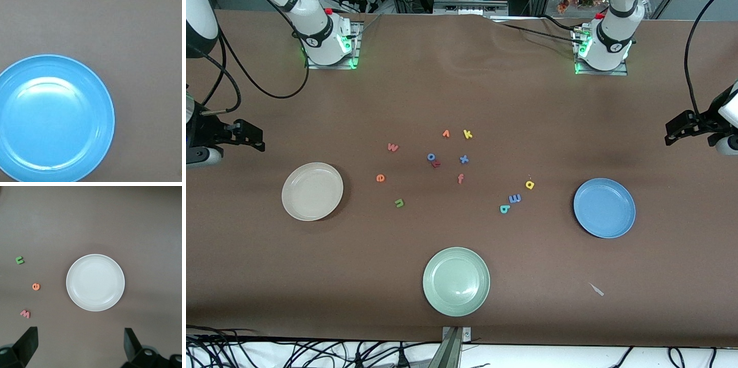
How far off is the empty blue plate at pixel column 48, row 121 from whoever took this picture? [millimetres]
Roughly 540mm.
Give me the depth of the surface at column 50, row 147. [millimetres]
Roughly 539mm.
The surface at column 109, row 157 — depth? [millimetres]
Roughly 561mm.
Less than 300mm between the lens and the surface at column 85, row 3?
Nope.
